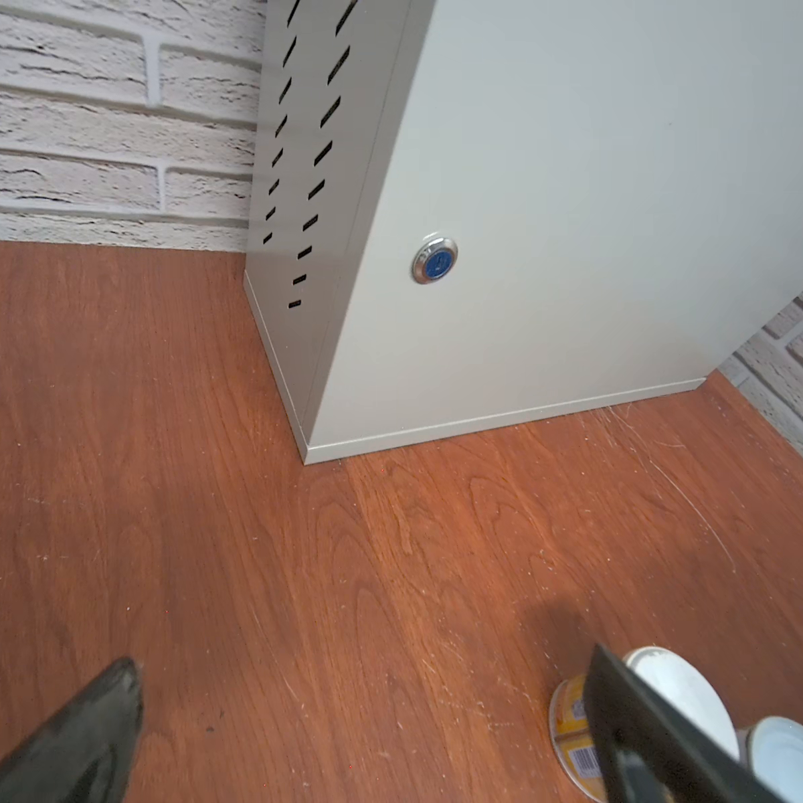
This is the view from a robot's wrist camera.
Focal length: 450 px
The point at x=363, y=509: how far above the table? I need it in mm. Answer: about 0 mm
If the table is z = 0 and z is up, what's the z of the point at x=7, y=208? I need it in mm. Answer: about 16 mm
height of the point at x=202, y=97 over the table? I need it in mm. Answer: about 124 mm
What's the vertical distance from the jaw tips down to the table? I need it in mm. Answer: about 194 mm
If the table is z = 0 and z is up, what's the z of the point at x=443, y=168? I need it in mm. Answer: about 219 mm
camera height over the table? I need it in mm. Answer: about 295 mm
